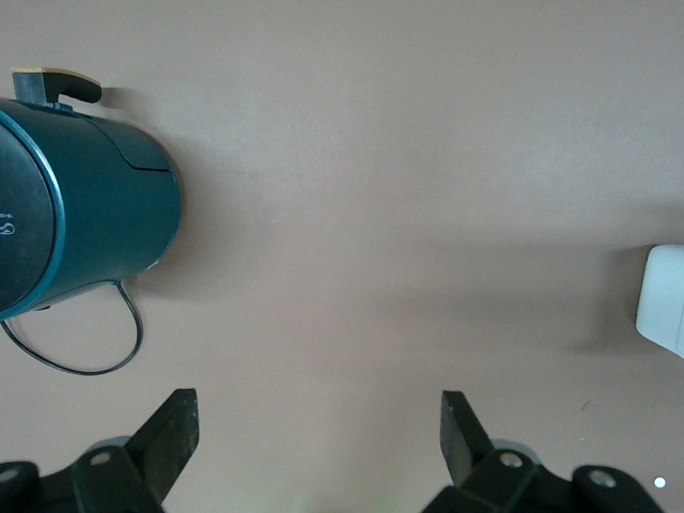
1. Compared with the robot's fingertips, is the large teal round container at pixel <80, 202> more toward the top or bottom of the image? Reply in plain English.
The large teal round container at pixel <80, 202> is closer to the top edge than the robot's fingertips.
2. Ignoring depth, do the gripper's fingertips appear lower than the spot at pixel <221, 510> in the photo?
No.
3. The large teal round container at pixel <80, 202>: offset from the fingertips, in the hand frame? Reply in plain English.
About 0.244 m to the left, 0.098 m up and 0.239 m forward.
